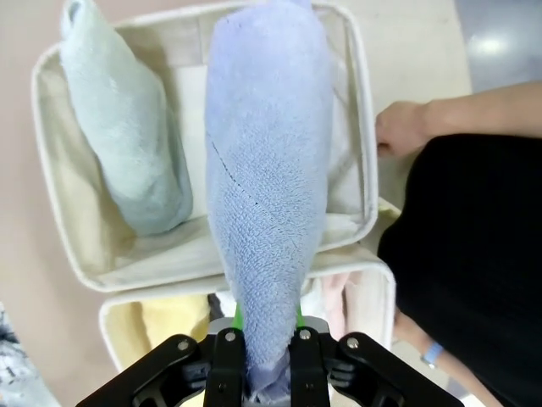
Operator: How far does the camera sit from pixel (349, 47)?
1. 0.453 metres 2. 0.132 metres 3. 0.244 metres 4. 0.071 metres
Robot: 3.
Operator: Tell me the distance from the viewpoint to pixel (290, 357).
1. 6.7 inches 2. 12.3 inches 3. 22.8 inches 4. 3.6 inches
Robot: 4.
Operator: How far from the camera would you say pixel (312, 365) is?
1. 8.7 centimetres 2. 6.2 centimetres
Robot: 1.
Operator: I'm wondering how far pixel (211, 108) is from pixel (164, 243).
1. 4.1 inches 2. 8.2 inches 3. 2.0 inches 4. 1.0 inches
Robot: 2.
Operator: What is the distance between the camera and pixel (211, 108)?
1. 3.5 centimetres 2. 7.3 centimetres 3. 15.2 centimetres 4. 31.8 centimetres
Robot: 3.
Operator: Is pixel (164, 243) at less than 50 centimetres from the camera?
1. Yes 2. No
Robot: 1.
